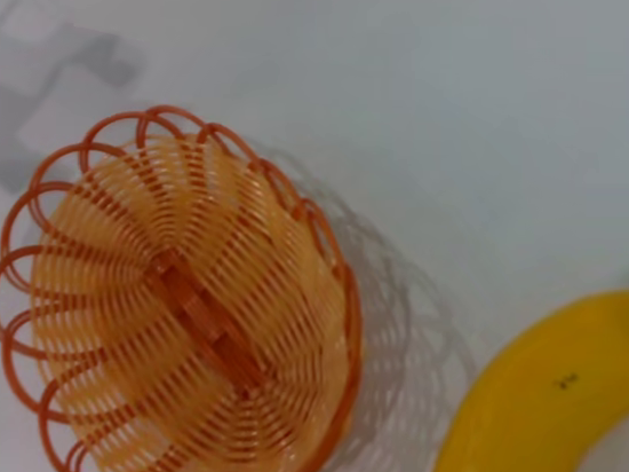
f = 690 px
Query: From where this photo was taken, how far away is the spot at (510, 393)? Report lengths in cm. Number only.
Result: 19.8
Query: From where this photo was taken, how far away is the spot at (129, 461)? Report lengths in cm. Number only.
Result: 24.3
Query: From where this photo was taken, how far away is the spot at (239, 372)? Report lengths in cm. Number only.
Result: 26.4
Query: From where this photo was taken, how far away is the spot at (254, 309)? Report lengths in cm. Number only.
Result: 27.2
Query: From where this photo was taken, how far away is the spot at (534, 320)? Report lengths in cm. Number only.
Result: 23.8
